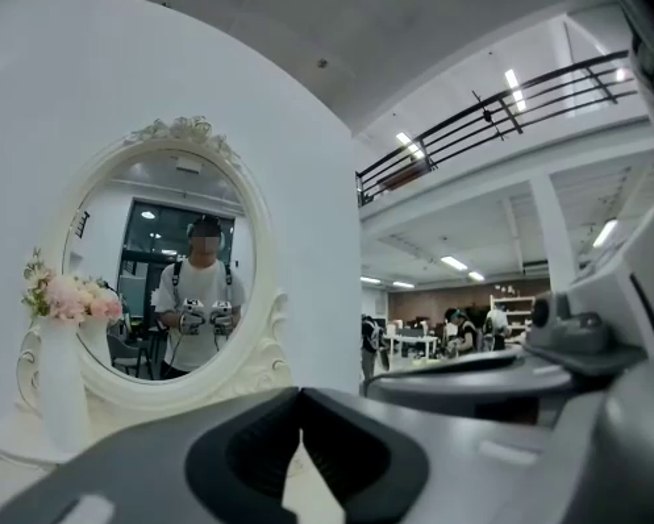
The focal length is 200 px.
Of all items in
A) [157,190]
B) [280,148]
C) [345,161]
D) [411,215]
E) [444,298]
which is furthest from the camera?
[444,298]

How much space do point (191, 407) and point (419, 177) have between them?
3256 millimetres

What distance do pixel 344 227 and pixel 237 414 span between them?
73.4 centimetres

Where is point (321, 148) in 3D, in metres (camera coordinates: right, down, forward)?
(-0.011, -0.465, 0.770)

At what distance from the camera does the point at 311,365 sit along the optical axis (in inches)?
20.74

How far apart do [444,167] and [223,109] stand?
8.240 feet

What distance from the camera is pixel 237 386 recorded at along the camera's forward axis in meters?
0.37

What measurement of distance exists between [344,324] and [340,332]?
0.110 feet

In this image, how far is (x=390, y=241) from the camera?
11.269 feet

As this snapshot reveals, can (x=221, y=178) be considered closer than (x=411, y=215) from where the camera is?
Yes

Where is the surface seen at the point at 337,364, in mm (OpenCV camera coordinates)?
(42, 335, 606)

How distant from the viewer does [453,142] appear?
2.42m

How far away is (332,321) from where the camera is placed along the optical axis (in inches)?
24.57

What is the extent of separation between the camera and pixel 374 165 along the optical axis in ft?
11.44

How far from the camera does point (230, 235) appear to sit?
1.577ft

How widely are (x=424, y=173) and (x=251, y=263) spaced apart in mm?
2906

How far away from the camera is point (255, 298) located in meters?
0.46

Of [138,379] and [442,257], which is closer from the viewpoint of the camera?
[138,379]

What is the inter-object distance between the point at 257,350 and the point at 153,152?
1.886 feet

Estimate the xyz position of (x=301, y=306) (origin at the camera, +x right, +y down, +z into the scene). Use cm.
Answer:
(-6.9, 12.5, 54.8)

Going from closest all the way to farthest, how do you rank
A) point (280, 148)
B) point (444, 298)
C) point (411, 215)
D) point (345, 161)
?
point (280, 148)
point (345, 161)
point (411, 215)
point (444, 298)

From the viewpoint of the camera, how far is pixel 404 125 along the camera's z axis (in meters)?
3.78

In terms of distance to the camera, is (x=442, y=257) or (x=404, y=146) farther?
(x=442, y=257)
